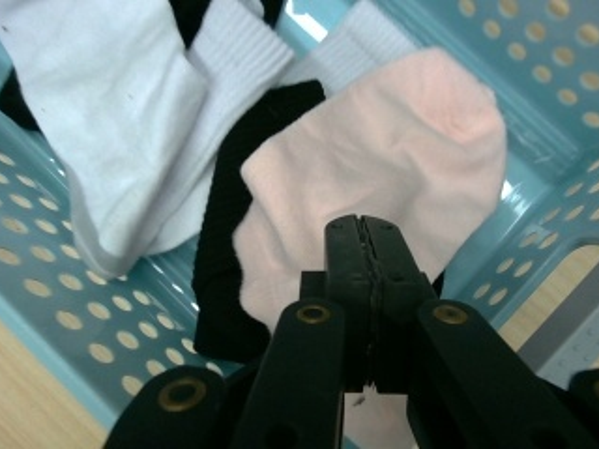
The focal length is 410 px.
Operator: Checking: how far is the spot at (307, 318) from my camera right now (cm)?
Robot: 7.1 cm.
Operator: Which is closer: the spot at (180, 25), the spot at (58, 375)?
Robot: The spot at (58, 375).
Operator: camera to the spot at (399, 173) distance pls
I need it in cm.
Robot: 13.5 cm.
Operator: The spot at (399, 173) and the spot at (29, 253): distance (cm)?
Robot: 13.2 cm.
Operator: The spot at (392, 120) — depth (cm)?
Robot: 14.3 cm.
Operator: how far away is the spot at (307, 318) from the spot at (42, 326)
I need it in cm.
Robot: 9.6 cm.
